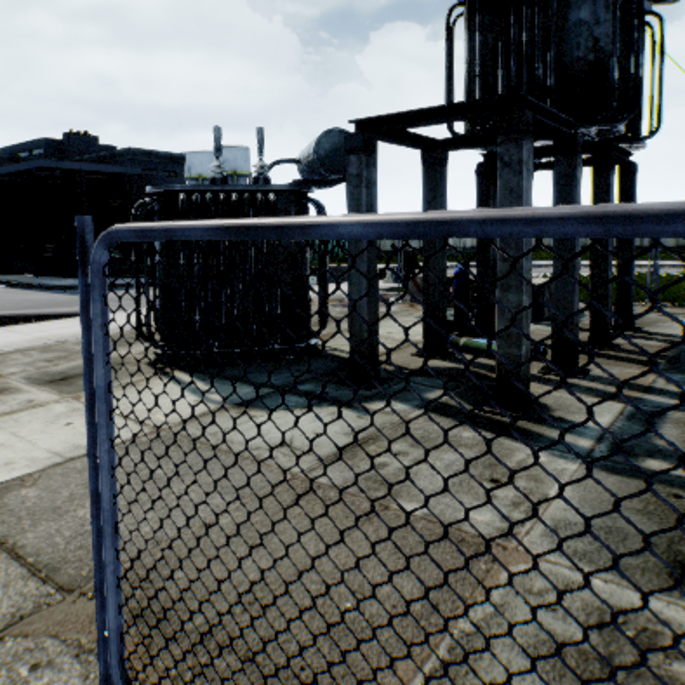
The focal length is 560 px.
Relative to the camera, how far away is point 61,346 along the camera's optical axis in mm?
10859

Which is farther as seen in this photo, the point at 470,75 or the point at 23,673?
the point at 470,75

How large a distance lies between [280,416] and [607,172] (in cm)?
710

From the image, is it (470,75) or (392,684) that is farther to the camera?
(470,75)

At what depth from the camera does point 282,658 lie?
3024mm

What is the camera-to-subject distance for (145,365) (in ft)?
30.2

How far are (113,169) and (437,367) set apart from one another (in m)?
26.0

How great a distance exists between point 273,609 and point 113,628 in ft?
3.57

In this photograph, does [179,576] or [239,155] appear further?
[239,155]

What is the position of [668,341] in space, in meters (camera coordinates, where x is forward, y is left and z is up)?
(10.64, -6.10, 0.09)

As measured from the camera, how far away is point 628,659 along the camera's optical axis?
301cm

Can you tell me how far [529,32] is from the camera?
865 cm

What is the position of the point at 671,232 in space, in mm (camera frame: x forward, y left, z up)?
(1007, -598, 206)

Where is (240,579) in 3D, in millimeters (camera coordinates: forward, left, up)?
(3649, 640, -1442)

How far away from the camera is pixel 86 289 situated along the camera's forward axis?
2.28m

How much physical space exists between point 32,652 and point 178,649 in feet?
2.47

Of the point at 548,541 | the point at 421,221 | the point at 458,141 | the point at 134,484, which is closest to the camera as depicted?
the point at 421,221

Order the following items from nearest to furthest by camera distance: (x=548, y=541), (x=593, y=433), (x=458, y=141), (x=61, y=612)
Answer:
(x=61, y=612)
(x=548, y=541)
(x=593, y=433)
(x=458, y=141)

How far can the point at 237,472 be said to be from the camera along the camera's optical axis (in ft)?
17.0

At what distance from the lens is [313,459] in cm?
544

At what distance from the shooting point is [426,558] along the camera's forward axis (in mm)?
3856

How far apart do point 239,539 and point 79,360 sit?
6.84 m

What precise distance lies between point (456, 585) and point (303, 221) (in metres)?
2.85
